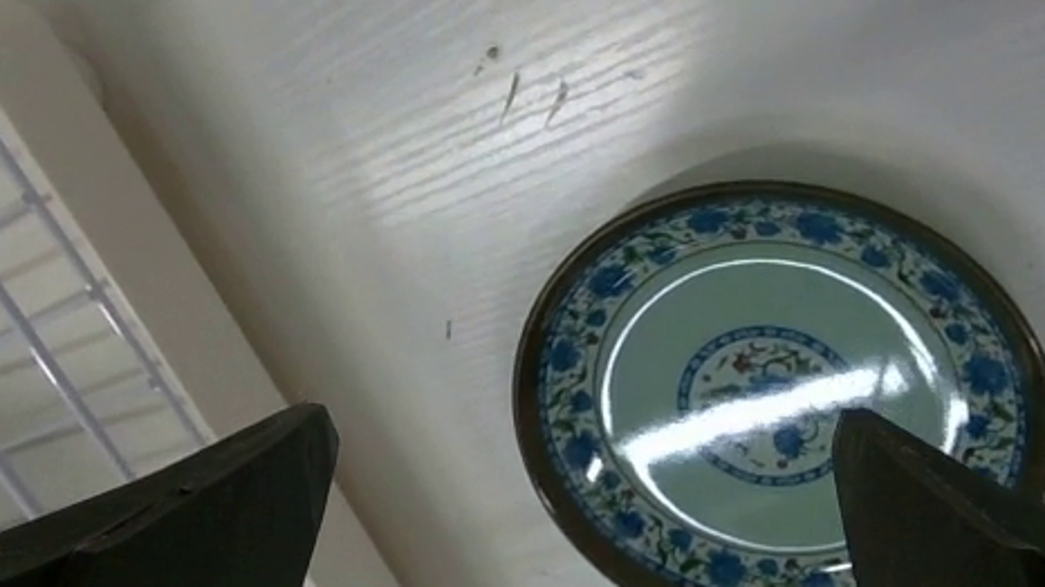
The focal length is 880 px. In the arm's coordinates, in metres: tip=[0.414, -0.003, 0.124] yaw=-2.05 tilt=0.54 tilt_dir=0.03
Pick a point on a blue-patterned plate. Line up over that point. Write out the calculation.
Blue-patterned plate: at (696, 352)
Going straight down, the gripper lands at: (701, 243)
Error right in the picture ~ -0.001 m
Error up in the picture ~ -0.034 m
Picture right, in the arm's axes = (cos(yaw), sin(yaw)) = (cos(-2.05), sin(-2.05)) = (-0.461, -0.887)
Picture up, in the arm's axes = (-sin(yaw), cos(yaw)) = (0.887, -0.461)
Move = error right * picture right + error up * picture up = -0.001 * (-0.461, -0.887) + (-0.034) * (0.887, -0.461) = (-0.030, 0.017) m
Target = tip + move = (0.414, -0.003) + (-0.030, 0.017) = (0.384, 0.014) m
Distance to move = sqrt((-0.030)**2 + 0.017**2) = 0.034 m
Lined up before moving (within 0.02 m)? 0.034 >= 0.02, so no
